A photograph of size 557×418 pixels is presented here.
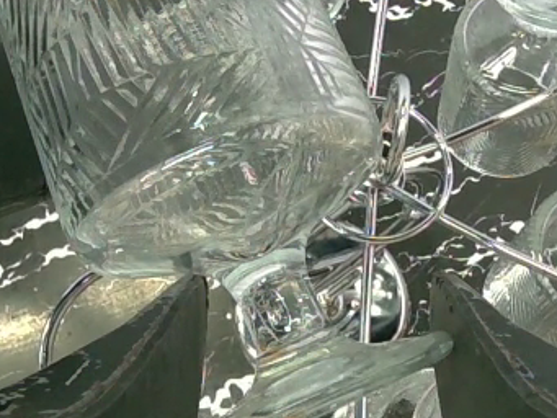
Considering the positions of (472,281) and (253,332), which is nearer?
(253,332)

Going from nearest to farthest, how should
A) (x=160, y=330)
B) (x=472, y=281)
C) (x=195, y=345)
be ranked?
(x=160, y=330) → (x=195, y=345) → (x=472, y=281)

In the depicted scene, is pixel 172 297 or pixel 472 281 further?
pixel 472 281

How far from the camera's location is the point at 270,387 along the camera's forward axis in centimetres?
11.2

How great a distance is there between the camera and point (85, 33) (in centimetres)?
11.3

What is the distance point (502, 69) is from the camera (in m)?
0.27

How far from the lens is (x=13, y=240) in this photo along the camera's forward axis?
1.830 feet

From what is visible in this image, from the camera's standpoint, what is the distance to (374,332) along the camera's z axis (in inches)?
20.22

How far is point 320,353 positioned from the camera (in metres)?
0.12

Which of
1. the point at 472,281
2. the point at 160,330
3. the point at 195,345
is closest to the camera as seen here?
the point at 160,330

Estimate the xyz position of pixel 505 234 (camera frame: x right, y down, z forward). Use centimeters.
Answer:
(20.1, 2.2, 55.2)

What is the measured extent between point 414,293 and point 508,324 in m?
0.44

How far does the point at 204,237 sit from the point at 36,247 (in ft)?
1.56

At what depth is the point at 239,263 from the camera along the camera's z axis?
0.414ft

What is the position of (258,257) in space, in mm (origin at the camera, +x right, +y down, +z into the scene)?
(-4, 9, 125)

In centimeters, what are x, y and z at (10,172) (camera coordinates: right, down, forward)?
(-6.1, -0.8, 15.0)

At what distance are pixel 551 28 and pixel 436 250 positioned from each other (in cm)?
33.7

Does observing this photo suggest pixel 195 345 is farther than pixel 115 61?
Yes

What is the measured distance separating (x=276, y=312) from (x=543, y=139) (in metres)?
0.23

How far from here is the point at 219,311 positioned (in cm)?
53.6

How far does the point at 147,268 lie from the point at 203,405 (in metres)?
0.41

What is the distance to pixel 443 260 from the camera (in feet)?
1.79

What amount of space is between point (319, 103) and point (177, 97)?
0.02 m
